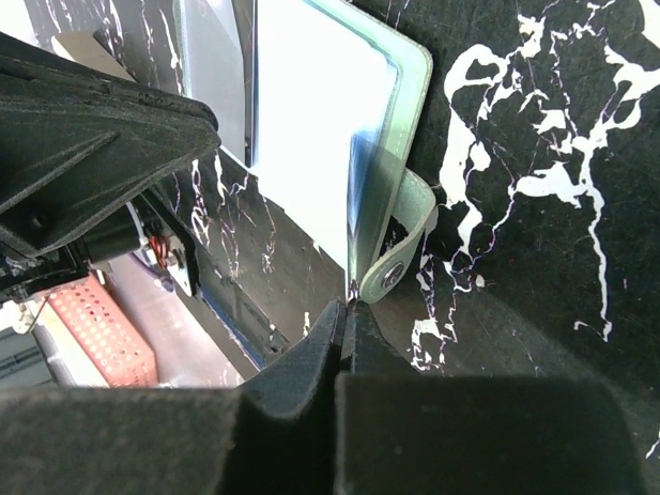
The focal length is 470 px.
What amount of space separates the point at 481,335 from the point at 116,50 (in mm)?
341

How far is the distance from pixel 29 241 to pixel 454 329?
0.160 metres

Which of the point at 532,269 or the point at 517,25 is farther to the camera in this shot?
the point at 532,269

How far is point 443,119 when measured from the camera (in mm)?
143

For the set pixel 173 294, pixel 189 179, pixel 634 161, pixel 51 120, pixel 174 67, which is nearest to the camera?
pixel 634 161

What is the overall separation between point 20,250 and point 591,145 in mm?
192

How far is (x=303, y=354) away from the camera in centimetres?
9.7

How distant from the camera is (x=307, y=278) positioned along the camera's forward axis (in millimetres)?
254

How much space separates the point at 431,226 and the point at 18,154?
14.4 cm

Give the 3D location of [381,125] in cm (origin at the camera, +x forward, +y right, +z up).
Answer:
(15.6, 1.8, 4.1)

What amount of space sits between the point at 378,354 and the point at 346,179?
0.101 meters

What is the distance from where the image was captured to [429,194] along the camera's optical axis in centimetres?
15.6

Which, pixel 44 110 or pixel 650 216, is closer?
pixel 650 216

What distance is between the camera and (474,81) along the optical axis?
129 millimetres

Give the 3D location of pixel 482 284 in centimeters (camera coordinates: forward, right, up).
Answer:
(15.5, 5.3, -1.3)

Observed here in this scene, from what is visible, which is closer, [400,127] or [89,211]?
[400,127]

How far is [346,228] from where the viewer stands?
0.653 ft

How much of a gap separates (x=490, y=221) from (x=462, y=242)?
0.015 m

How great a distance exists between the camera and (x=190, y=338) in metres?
0.534

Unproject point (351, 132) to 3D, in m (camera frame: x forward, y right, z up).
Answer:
(0.168, 0.008, 0.042)

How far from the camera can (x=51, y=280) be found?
0.397 metres

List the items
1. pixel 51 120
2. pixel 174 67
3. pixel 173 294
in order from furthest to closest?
pixel 173 294 → pixel 174 67 → pixel 51 120

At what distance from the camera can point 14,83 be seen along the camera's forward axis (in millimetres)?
151
